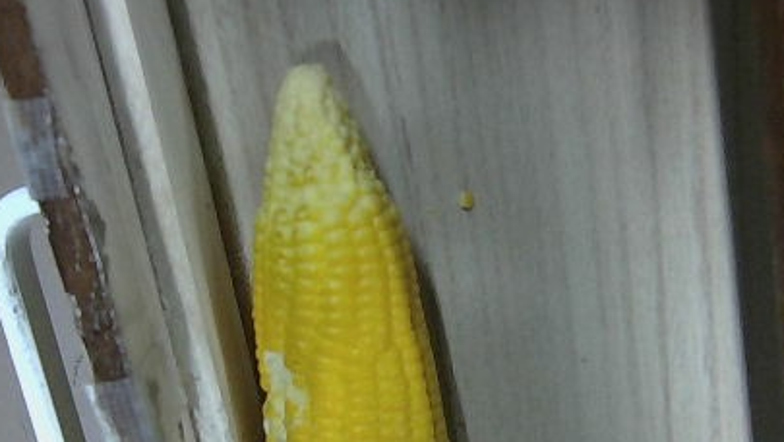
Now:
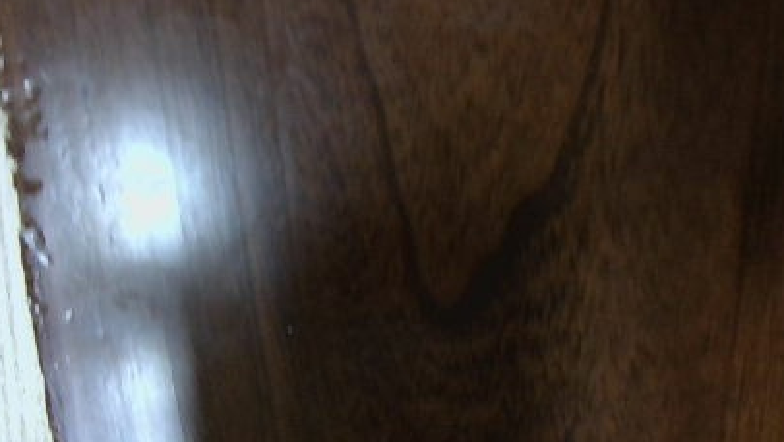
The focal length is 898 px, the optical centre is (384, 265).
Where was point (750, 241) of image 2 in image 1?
out of view
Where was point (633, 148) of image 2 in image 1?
out of view
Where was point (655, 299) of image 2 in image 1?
out of view
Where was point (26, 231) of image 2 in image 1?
out of view
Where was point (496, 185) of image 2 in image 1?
out of view
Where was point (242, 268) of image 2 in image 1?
out of view
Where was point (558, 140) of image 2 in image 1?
out of view
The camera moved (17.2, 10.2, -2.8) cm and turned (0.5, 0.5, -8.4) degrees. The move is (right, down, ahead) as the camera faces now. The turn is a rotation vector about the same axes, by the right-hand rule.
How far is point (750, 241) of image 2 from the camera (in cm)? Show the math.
In image 1: out of view, so can't triangulate
Depth by eye ≈ 22.3 cm
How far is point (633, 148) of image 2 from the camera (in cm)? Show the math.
In image 1: out of view, so can't triangulate
Depth by eye ≈ 21.7 cm
